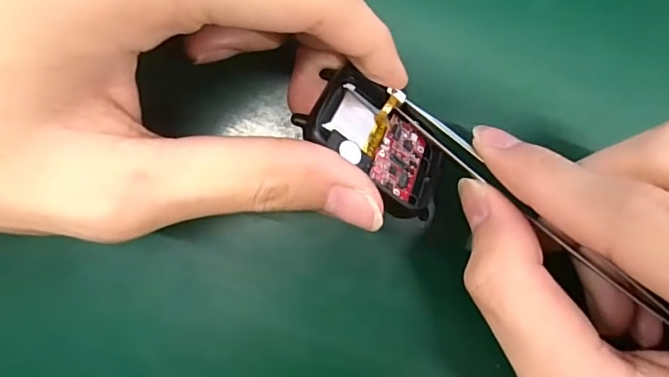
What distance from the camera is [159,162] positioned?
0.386ft

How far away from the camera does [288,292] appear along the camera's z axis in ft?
0.55

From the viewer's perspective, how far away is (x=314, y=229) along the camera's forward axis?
16.6cm

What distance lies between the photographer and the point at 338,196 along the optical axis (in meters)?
0.13

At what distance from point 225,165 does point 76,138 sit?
0.105 feet

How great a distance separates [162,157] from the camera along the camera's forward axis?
0.12 metres

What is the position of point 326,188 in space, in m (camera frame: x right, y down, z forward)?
(-0.002, 0.000, 0.127)

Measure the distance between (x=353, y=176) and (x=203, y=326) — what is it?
0.08 meters

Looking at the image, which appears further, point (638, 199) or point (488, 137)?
point (488, 137)

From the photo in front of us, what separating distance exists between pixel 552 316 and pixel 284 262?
0.08m

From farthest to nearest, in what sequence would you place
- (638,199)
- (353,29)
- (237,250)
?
(237,250) → (353,29) → (638,199)

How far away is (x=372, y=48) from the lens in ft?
0.44

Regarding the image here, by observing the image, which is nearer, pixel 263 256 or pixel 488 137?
pixel 488 137

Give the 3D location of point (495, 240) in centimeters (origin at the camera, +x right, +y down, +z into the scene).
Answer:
(4.3, 1.4, 13.1)

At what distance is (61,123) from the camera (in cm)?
10.9

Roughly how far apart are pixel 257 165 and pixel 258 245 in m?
0.05

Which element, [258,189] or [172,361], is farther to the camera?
[172,361]

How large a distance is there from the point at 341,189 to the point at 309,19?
0.04 m

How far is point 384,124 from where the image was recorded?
153 millimetres

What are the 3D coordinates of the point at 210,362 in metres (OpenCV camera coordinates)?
(-0.040, 0.056, 0.172)

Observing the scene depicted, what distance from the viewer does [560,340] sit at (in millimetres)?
117

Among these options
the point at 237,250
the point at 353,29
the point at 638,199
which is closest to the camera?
the point at 638,199
